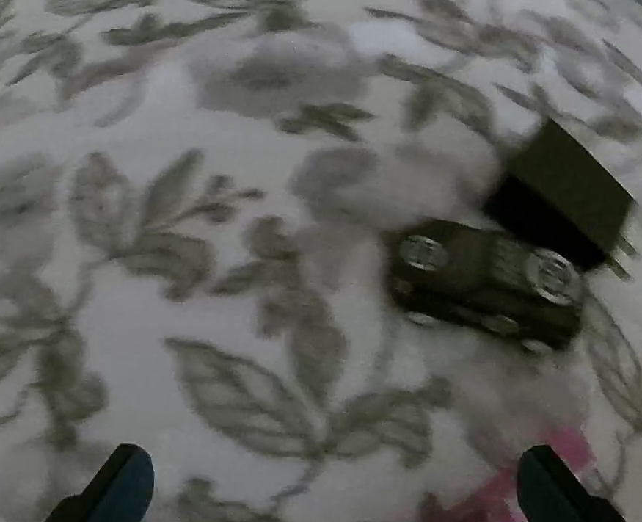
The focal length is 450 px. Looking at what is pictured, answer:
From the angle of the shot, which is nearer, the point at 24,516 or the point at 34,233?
the point at 24,516

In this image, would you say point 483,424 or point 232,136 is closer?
point 483,424

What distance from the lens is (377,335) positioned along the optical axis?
5.76 inches

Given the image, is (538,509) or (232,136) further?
(232,136)

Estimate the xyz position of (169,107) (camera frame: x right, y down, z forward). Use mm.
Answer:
(-64, -67, 178)

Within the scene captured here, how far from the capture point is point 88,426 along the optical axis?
0.429ft

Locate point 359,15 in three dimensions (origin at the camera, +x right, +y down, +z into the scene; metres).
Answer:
(0.019, -0.126, 0.206)

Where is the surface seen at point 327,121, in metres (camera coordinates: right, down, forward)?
(0.002, -0.057, 0.179)

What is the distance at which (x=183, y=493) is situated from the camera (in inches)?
4.90

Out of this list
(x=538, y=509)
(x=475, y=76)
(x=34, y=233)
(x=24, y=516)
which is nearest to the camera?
(x=538, y=509)

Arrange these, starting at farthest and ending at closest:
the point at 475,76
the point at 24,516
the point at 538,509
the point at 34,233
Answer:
the point at 475,76
the point at 34,233
the point at 24,516
the point at 538,509

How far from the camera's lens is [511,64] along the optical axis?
19.8 cm

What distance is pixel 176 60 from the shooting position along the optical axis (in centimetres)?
18.3

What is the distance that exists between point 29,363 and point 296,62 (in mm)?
164

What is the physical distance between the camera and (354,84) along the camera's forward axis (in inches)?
7.35

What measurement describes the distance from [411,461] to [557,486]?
0.059m

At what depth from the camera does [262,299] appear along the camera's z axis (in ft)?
0.491

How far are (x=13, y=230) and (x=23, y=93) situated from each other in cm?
8.5

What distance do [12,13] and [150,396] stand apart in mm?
279

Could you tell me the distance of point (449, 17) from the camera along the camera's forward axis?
210 millimetres

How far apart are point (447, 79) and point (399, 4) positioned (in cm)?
6.0

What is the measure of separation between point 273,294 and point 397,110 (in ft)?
0.311

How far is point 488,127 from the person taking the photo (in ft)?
0.595
